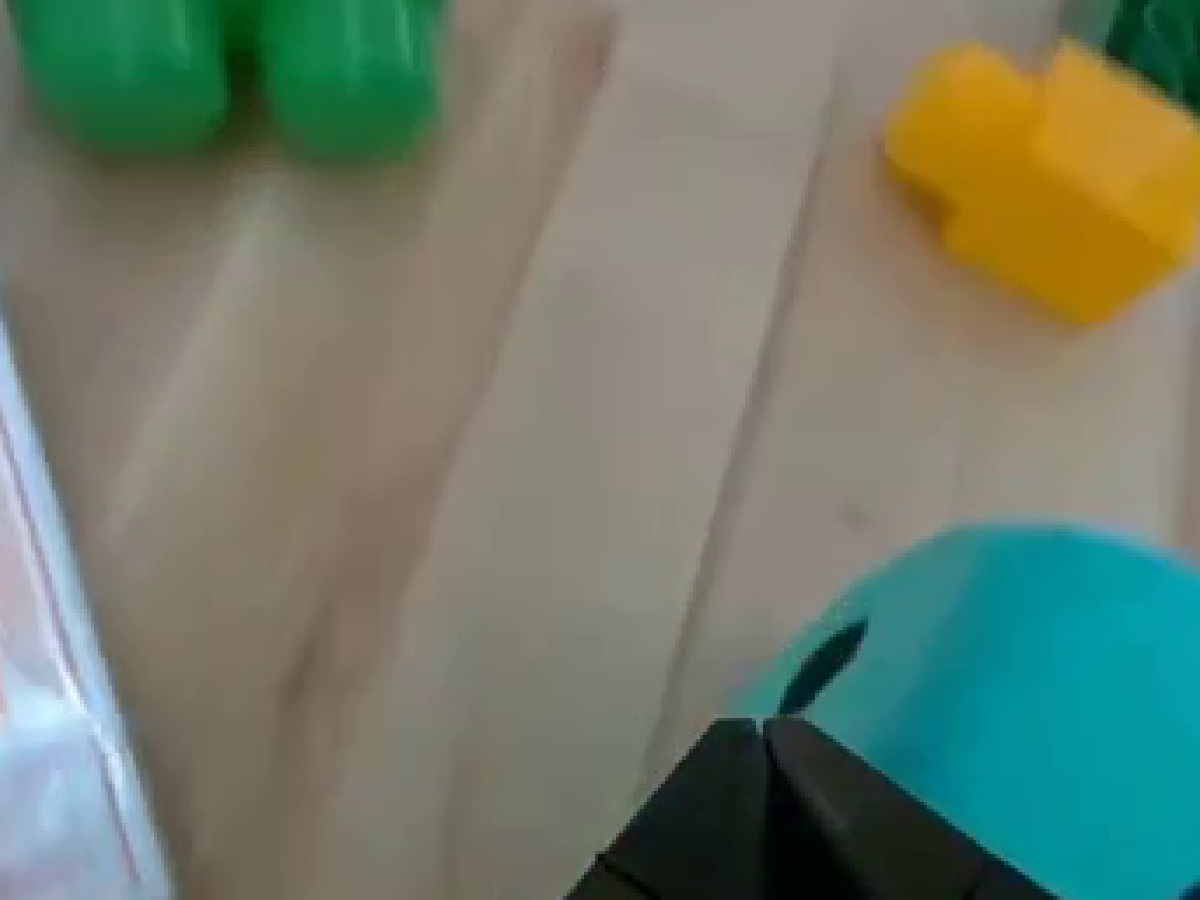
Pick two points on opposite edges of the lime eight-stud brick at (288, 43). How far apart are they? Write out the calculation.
Real size ≈ 5.6 cm
Endpoints: (22, 43), (435, 43)
Size in the image = 435 − 22 = 413 px
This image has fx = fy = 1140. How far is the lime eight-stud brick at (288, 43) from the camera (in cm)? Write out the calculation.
Depth = focal length × real size ÷ size in the image = 1140 × 5.6 ÷ 413 = 15.5 cm
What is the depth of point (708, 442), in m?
0.197
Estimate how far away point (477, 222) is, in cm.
19.2
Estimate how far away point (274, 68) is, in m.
0.166
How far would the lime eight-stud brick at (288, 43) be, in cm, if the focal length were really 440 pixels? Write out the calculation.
Depth = focal length × real size ÷ size in the image = 440 × 5.6 ÷ 413 = 6.0 cm
